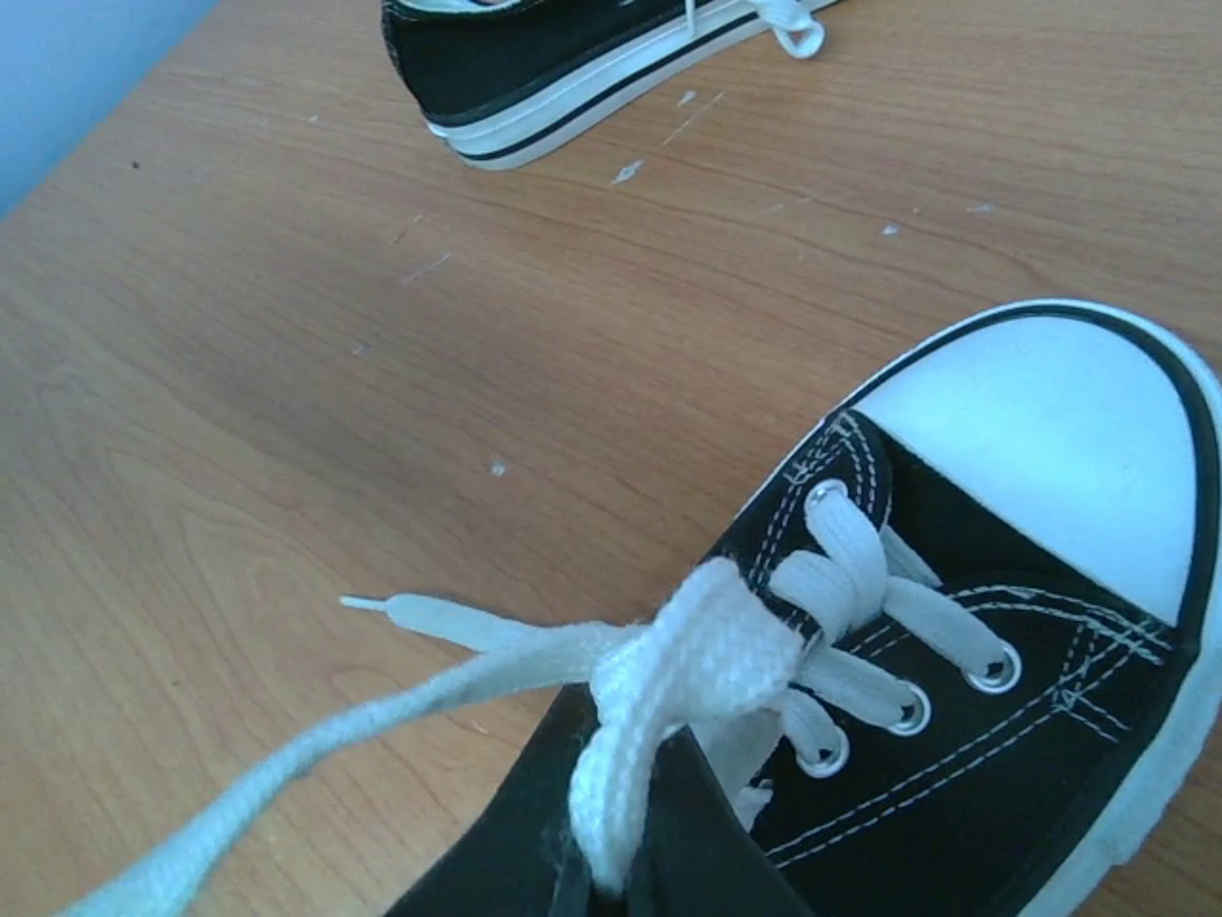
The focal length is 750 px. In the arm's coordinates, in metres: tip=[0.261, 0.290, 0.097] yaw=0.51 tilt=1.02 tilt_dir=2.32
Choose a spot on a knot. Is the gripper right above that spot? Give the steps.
Knot: pixel (718, 658)
Spot straight below the gripper: (762, 793)
Error right in the image ≈ 0.015 m (measured in the arm's xy plane; from this camera angle, the point appears left of the landing spot)
Error up in the image ≈ 0.005 m
Image right, in the arm's axes = (cos(yaw), sin(yaw)) = (cos(0.51), sin(0.51)) = (0.873, 0.488)
Image up, in the arm's axes = (-sin(yaw), cos(yaw)) = (-0.488, 0.873)
Move = error right · image right + error up · image up = 0.015 · (0.873, 0.488) + 0.005 · (-0.488, 0.873) = (0.011, 0.012) m
Target = tip + move = (0.261, 0.290) + (0.011, 0.012) = (0.272, 0.302) m
Length of the move = √(0.011² + 0.012²) = 0.016 m
Lined up (within 0.02 m)? 0.016 < 0.02, so yes
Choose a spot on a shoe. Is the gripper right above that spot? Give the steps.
Shoe: pixel (936, 660)
Spot straight below the gripper: (762, 793)
Error right in the image ≈ 0.040 m
Error up in the image ≈ 0.016 m
Image right, in the arm's axes = (cos(yaw), sin(yaw)) = (cos(0.51), sin(0.51)) = (0.873, 0.488)
Image up, in the arm's axes = (-sin(yaw), cos(yaw)) = (-0.488, 0.873)
Move = error right · image right + error up · image up = 0.040 · (0.873, 0.488) + 0.016 · (-0.488, 0.873) = (0.027, 0.033) m
Target = tip + move = (0.261, 0.290) + (0.027, 0.033) = (0.288, 0.323) m
Length of the move = √(0.027² + 0.033²) = 0.043 m
Lined up (within 0.02 m)? 0.043 ≥ 0.02, so no
